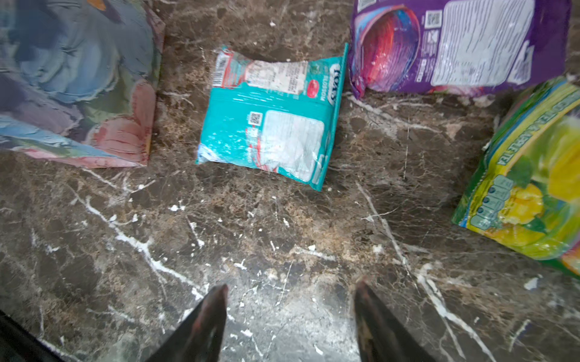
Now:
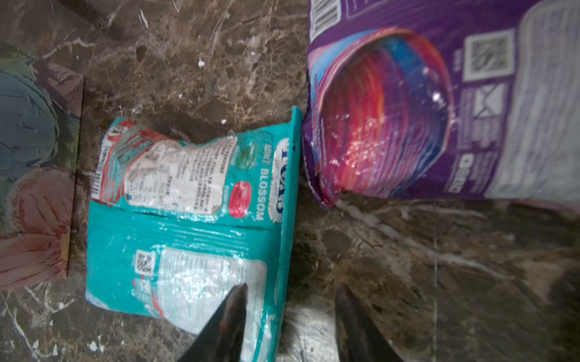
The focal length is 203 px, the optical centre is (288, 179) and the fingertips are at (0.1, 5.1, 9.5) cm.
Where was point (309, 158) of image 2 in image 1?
[351, 70]
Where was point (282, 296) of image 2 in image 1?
[330, 145]
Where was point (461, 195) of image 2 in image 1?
[421, 84]
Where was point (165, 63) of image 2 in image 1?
[243, 21]
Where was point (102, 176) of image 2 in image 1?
[224, 73]
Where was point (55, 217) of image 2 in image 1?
[146, 119]
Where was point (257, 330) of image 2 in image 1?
[314, 162]
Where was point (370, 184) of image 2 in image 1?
[383, 76]
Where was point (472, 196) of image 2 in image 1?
[426, 85]
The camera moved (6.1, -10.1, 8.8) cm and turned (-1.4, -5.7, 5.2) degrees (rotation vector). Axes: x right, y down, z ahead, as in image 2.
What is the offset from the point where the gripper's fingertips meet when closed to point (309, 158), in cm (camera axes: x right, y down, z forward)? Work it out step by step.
Same point in image 1: (351, 70)
Lens distortion: small, but non-square pixels can throw off triangulation
Depth by eye: about 10.3 cm
Right of the camera = (x - centre x) * depth / focal length = (309 - 288) * 10.3 / 203 = 1.1 cm
Down from the camera = (y - centre y) * depth / focal length = (158 - 179) * 10.3 / 203 = -1.1 cm
From the fingertips = (right, down, depth) - fingertips = (1.1, -1.1, 10.3) - (0.1, 5.1, 9.5) = (1.0, -6.2, 0.8) cm
Is that point where the fingertips would close? no
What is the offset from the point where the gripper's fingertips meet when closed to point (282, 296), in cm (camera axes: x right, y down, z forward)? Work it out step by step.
Same point in image 1: (330, 145)
Lens distortion: small
Without the rotation = (330, 145) rotated by (1.4, 5.7, -5.2) degrees = (348, 134)
Parallax in y = 134 - 296 = -162 px
Pixels from centre = 134 - 179 = -45 px
Depth = (focal length * move down - pixels from centre * move ahead) / parallax = (203 * (-10.1) - (-45) * 8.8) / (-162) = (-2050.3 - (-396)) / (-162) = -1654.3 / (-162) = 10.2 cm
Right of the camera: about -0.3 cm
Down from the camera: about 5.5 cm
From the fingertips = (right, down, depth) - fingertips = (-0.3, 5.5, 10.2) - (0.1, 5.1, 9.5) = (-0.4, 0.4, 0.7) cm
Is that point where the fingertips would close? yes
